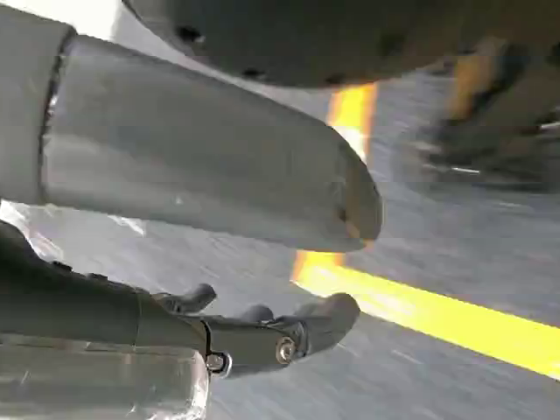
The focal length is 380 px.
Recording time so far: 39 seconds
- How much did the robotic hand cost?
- The photo doesn't show what the hand cost, so I can't tell.
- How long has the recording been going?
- It has been going for 39 seconds.
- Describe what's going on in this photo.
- This is a close-up, partly blurred view of dark robotic fingers above a grey floor with yellow lines. A large dark curved part cuts across the top, and there is a blurry dark shape on the right.
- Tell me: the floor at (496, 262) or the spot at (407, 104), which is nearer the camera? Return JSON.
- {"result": "floor at (496, 262)"}
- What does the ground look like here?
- It's a grey floor with bright yellow lines marked on it.
